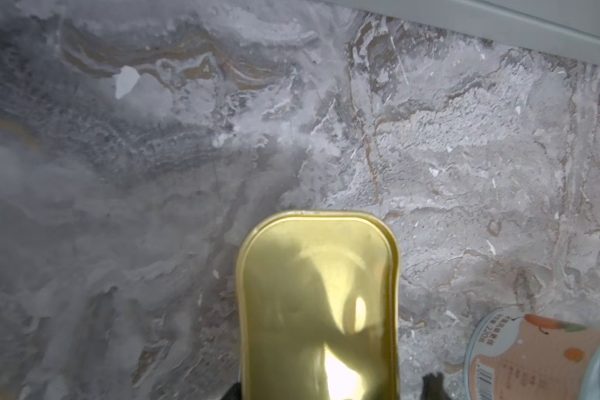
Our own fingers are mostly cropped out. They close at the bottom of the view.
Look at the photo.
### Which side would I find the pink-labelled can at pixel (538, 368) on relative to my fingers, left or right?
right

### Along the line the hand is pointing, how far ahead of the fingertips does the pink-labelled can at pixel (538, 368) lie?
3.8 cm

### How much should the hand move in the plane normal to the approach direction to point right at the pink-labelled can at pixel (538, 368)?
right: 11.1 cm and down: 3.4 cm

